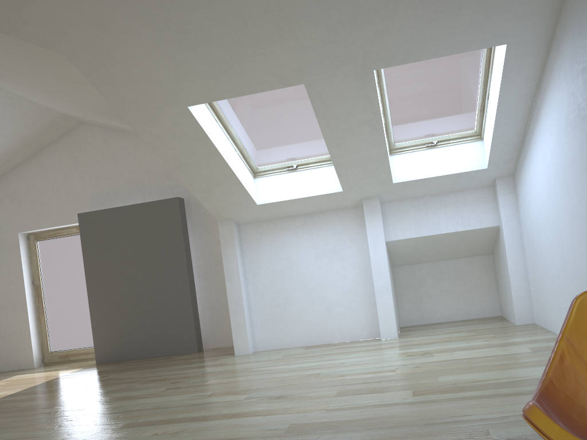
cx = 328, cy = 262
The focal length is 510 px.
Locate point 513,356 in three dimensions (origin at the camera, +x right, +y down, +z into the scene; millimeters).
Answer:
(1527, 781, 4207)

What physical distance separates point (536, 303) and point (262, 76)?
3754 millimetres

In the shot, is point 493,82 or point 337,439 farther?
point 493,82

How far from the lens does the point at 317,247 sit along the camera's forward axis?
252 inches

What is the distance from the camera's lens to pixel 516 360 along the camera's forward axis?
4063 millimetres

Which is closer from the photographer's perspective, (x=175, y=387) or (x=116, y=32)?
(x=116, y=32)

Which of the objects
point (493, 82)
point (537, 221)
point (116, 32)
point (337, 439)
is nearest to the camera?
point (337, 439)

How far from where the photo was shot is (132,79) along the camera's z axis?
409 cm

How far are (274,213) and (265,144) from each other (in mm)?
994

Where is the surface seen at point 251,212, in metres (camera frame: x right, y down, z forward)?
(-0.96, -0.62, 6.28)

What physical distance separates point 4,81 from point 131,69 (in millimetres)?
2763

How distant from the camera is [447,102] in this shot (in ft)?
17.0

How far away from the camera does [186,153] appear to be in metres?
5.07

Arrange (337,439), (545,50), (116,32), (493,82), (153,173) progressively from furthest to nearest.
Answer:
(153,173)
(493,82)
(545,50)
(116,32)
(337,439)

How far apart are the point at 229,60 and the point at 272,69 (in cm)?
34

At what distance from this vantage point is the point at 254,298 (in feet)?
21.5

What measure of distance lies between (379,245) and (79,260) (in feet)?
16.4

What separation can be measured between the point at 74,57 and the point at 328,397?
3.17 m

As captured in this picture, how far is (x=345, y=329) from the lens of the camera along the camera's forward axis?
6344 mm

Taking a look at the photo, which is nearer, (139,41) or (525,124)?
(139,41)

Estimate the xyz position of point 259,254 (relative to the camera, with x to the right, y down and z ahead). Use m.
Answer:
(-0.88, -0.10, 6.53)

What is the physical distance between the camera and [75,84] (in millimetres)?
4879

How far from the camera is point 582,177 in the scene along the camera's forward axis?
147 inches
